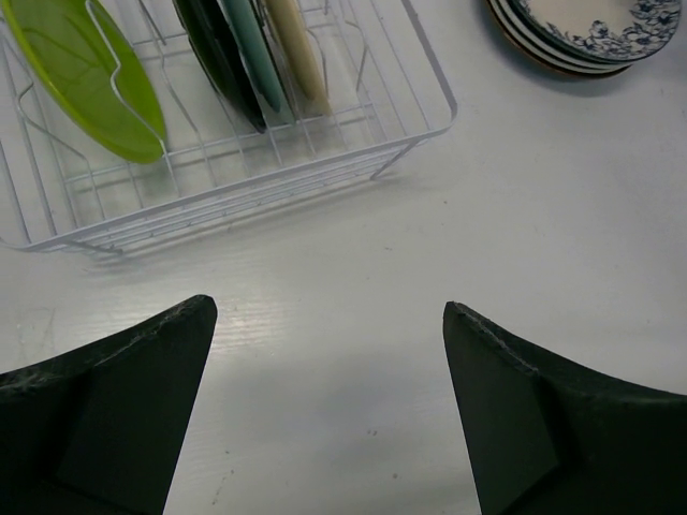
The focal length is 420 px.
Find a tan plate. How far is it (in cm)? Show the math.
Location: (296, 58)
Edges: (287, 61), (312, 51)
Size in pixels = sqrt((312 - 287)**2 + (61 - 51)**2) = 27 px
True size ~ 1.9 cm
Distance from the camera = focal length * true size / size in pixels = 420 * 1.9 / 27 = 29.6 cm
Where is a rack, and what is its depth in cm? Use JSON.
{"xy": [77, 197], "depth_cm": 34.5}
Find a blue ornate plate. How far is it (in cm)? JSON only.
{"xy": [607, 31], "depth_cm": 43.5}
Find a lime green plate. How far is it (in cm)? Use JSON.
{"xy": [56, 32], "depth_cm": 26.3}
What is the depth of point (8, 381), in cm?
7.5
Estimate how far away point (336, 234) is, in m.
0.382
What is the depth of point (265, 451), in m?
0.335
